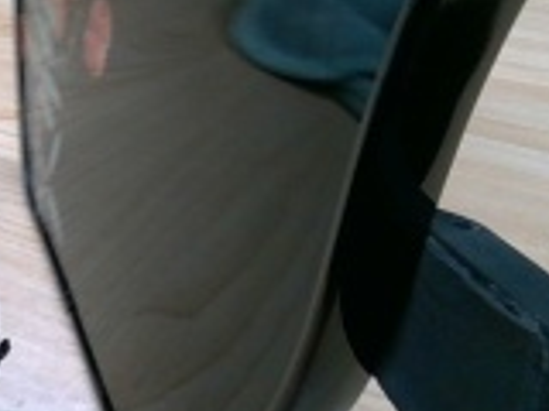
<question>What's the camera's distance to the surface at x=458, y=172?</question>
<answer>267 mm</answer>
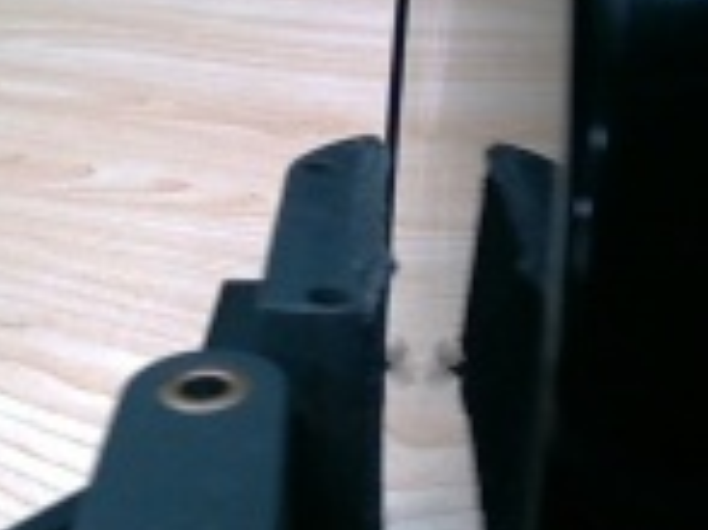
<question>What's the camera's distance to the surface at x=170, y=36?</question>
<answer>558 mm</answer>
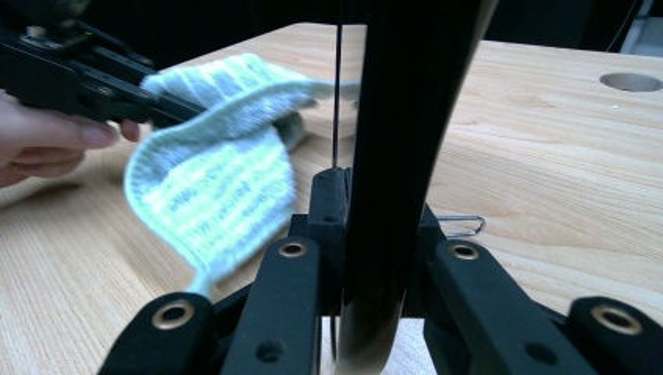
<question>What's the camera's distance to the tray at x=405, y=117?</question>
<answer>54 mm</answer>
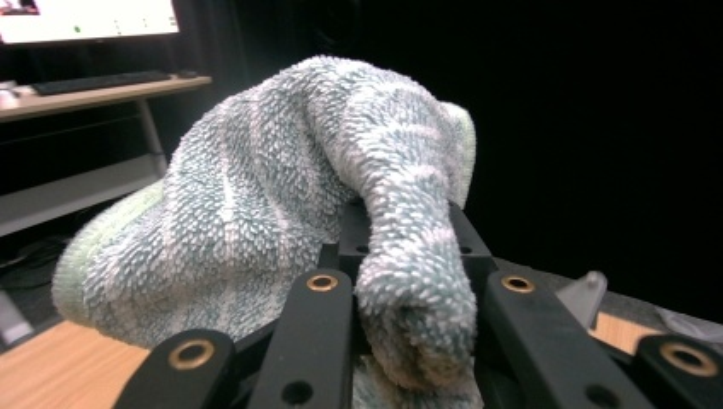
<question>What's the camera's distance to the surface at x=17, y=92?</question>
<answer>1200 mm</answer>
